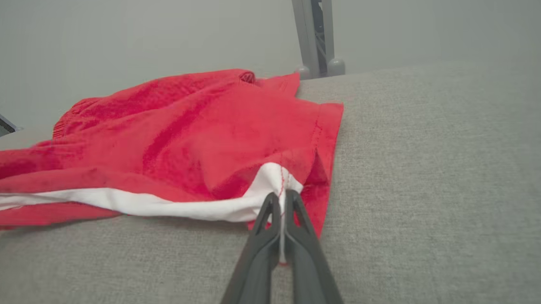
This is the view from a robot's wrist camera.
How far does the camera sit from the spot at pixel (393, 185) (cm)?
13.6
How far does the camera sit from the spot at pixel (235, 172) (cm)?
14.1
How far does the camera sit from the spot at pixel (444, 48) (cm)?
46.7
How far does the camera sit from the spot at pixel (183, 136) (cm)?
18.2
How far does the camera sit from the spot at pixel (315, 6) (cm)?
45.8
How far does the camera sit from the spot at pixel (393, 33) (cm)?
46.6
